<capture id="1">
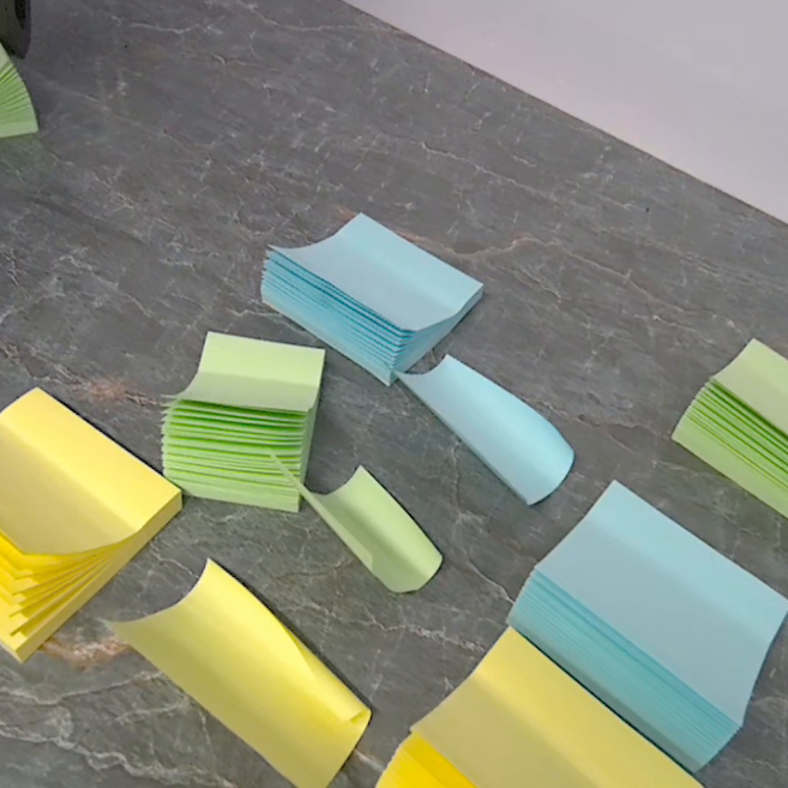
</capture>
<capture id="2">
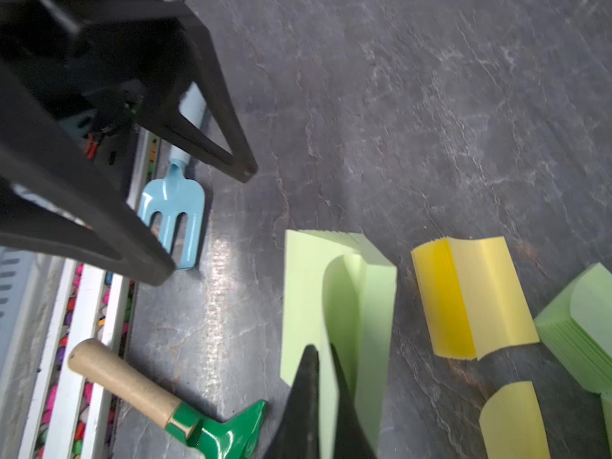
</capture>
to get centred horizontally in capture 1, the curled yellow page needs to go right.
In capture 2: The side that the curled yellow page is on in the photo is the right.
